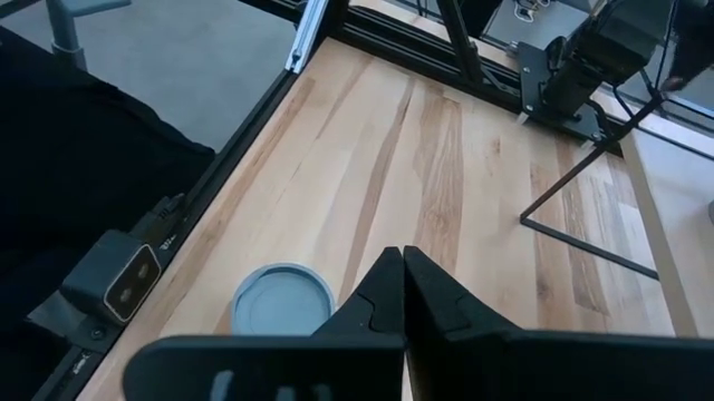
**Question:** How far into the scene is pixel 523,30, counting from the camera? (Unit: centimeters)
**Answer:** 285.4 cm.

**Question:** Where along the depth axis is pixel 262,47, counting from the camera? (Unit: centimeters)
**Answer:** 178.3 cm.

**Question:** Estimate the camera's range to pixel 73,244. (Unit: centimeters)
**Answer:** 42.5 cm.

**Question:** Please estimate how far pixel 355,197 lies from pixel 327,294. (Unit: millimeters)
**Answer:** 144 mm.

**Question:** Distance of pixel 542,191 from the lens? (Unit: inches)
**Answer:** 17.6 in.

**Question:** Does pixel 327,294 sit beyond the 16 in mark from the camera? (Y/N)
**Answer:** N.

